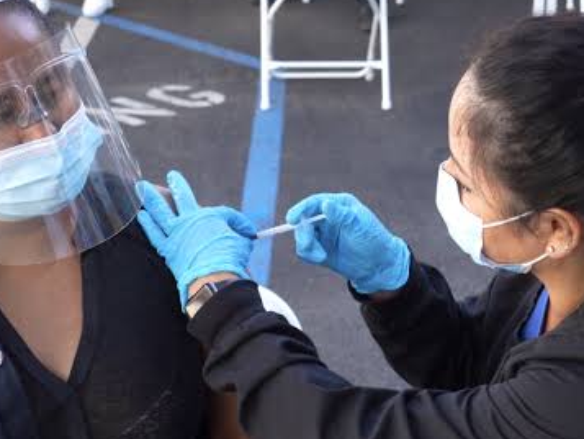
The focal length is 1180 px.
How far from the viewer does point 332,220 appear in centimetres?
189

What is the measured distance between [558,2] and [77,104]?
644cm

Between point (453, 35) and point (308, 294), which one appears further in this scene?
point (453, 35)

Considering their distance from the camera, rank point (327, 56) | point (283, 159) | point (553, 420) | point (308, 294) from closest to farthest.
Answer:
1. point (553, 420)
2. point (308, 294)
3. point (283, 159)
4. point (327, 56)

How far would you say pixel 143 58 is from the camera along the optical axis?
6.51 meters

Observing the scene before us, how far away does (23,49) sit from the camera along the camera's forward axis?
1.62 meters

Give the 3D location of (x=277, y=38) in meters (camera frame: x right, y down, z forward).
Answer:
(-0.09, -1.05, 6.89)

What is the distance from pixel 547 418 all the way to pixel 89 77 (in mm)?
820

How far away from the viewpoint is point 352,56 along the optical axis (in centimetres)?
657

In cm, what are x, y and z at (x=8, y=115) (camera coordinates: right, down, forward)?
(-39, -14, 163)

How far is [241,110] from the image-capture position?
5721 mm

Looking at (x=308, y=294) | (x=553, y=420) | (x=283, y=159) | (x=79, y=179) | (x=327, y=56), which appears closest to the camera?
(x=553, y=420)

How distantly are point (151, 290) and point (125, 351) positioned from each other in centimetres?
10

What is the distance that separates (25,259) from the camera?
67.7 inches

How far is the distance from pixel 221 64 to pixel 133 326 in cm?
481

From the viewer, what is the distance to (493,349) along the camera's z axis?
1900 mm

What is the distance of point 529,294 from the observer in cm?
188

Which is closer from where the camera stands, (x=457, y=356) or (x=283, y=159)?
(x=457, y=356)

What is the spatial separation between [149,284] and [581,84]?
2.33 feet

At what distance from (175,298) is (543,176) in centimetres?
62

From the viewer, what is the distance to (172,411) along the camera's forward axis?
5.77 feet

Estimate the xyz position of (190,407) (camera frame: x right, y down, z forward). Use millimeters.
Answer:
(-155, 287, 1793)

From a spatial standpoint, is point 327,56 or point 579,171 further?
point 327,56
